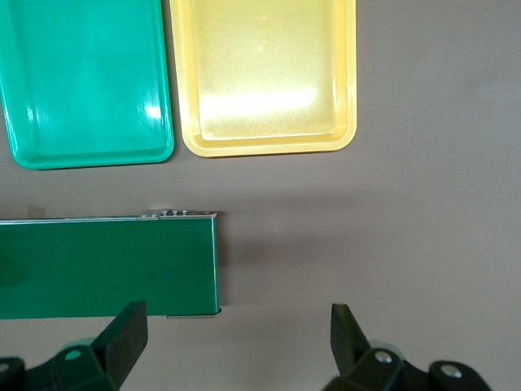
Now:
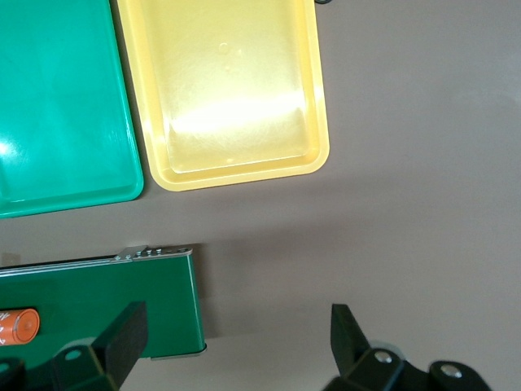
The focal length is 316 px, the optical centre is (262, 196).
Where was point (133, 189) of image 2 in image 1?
[162, 152]
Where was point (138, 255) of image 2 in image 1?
[164, 214]
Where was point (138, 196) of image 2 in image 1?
[167, 159]
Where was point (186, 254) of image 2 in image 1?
[211, 217]
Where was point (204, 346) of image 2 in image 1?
[219, 310]
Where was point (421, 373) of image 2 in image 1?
on the gripper
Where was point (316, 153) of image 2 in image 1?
[343, 132]
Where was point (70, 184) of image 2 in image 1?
[101, 142]
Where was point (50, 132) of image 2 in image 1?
[87, 89]
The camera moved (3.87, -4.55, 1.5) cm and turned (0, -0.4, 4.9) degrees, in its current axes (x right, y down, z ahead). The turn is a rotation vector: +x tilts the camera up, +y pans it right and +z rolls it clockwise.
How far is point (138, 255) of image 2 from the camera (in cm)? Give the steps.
Match in image 1: (164, 214)
Lens distortion: small
Without the rotation = (164, 214) rotated by (0, 0.4, -4.9) degrees = (168, 222)
Parallax in y = 222 - 255 = -33 px
Pixels from centre = 222 - 196 = 26 px
Depth = (focal length * move down - pixels from centre * move ahead) / parallax = (316 * (-4.55) - 26 * 1.5) / (-33) = (-1437.8 - 39) / (-33) = -1476.8 / (-33) = 44.8 cm
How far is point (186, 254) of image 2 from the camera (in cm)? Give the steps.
Match in image 1: (211, 217)
Lens distortion: small
Without the rotation = (211, 217) rotated by (0, 0.4, -4.9) degrees = (215, 221)
Parallax in y = 221 - 254 = -33 px
Pixels from centre = 221 - 196 = 25 px
Depth = (focal length * move down - pixels from centre * move ahead) / parallax = (316 * (-4.55) - 25 * 1.5) / (-33) = (-1437.8 - 37.5) / (-33) = -1475.3 / (-33) = 44.7 cm
